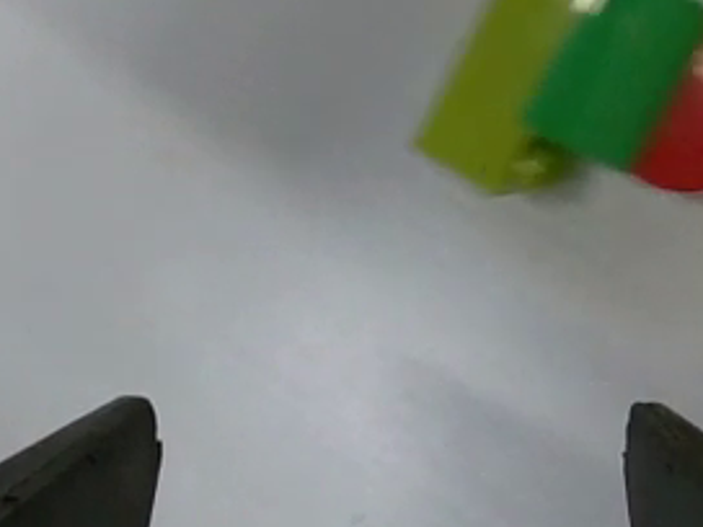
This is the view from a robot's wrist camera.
Where along the depth axis is the surface at [197, 107], counting from the camera? Reply in plain English. Answer: The camera is separated from the surface at [197, 107] by 24.4 centimeters.
Where along the depth axis is the surface at [505, 450], counting from the camera? Reply in plain English. Answer: The camera is separated from the surface at [505, 450] by 22.2 centimeters.
Where along the depth axis is the surface at [78, 259], counting from the camera? Reply in plain English. Answer: The camera is separated from the surface at [78, 259] by 26.3 centimeters.
Where along the depth axis is the surface at [210, 419], counting from the camera? Reply in plain English. Answer: The camera is separated from the surface at [210, 419] by 25.2 centimeters.
Where along the depth axis is the surface at [9, 166], counting from the camera? Reply in plain English. Answer: The camera is separated from the surface at [9, 166] by 26.8 centimeters.
Where along the depth axis is the surface at [345, 481], counting from the camera? Reply in plain English. Answer: The camera is separated from the surface at [345, 481] by 23.9 centimeters.
